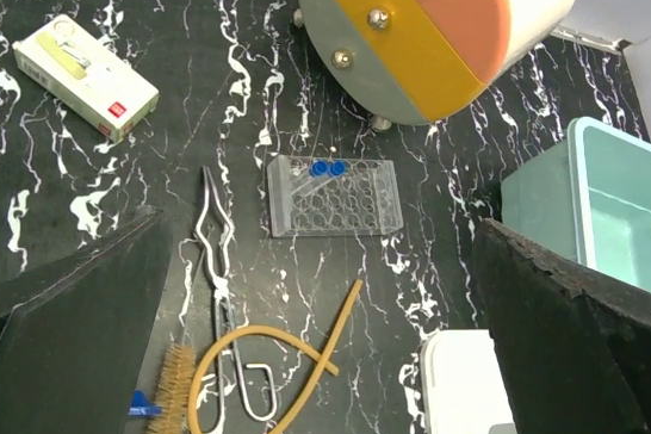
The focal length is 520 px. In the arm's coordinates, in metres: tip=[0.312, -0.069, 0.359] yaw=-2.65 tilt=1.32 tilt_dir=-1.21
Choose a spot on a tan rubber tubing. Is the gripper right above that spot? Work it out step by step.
Tan rubber tubing: at (252, 330)
Spot straight below the gripper: (143, 329)
Gap right in the image ≈ 0.090 m
Gap up in the image ≈ 0.001 m
Image right, in the arm's axes = (cos(yaw), sin(yaw)) = (cos(-2.65), sin(-2.65)) = (-0.882, -0.472)
Image up, in the arm's axes = (-sin(yaw), cos(yaw)) = (0.472, -0.882)
Move = gap right * image right + gap up * image up = 0.090 * (-0.882, -0.472) + 0.001 * (0.472, -0.882) = (-0.079, -0.043) m
Target = tip + move = (0.312, -0.069) + (-0.079, -0.043) = (0.233, -0.112) m
Length of the move = sqrt((-0.079)^2 + (-0.043)^2) = 0.090 m
Lined up (within 0.02 m)? 0.090 >= 0.02, so no
